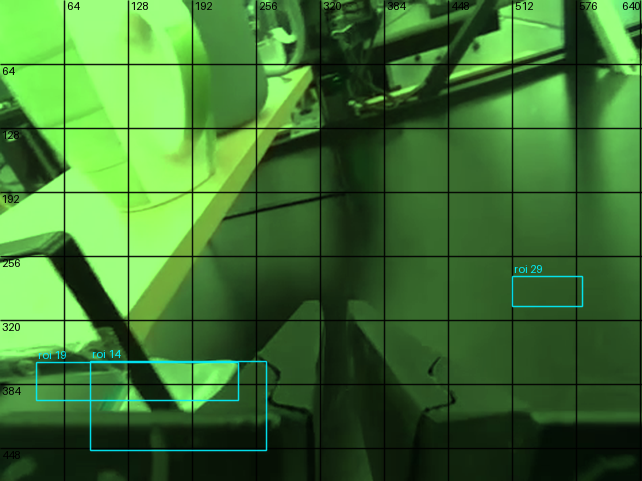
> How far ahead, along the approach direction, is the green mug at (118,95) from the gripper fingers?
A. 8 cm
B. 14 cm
A
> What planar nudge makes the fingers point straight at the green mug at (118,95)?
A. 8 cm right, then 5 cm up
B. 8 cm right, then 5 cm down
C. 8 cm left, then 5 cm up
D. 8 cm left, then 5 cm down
C
